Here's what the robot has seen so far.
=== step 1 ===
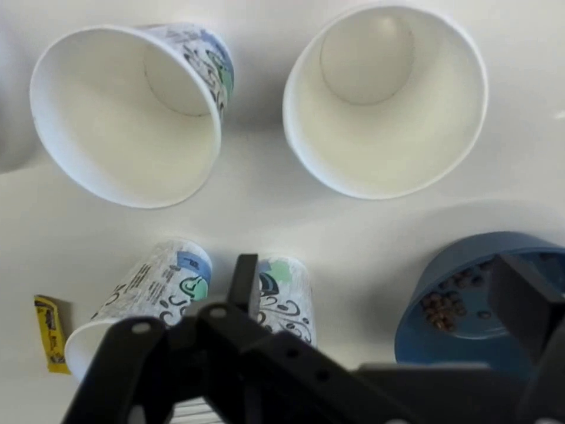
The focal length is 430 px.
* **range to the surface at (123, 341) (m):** 0.10
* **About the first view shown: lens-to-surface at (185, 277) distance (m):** 0.34
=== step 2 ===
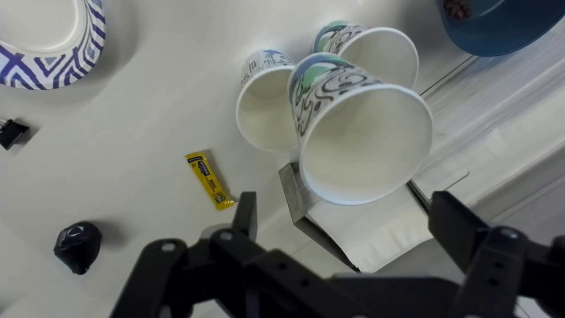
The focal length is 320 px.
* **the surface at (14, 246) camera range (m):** 0.47
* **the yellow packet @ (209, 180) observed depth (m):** 0.47
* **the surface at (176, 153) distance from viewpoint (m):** 0.44
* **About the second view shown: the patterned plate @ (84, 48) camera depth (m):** 0.32
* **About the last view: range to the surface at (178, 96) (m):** 0.40
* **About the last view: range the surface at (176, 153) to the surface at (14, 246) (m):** 0.29
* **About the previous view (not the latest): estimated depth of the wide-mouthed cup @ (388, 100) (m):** 0.29
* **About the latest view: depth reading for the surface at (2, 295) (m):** 0.53
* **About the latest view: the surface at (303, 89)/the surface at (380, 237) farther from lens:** surface at (380, 237)
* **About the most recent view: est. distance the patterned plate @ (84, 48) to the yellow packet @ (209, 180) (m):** 0.22
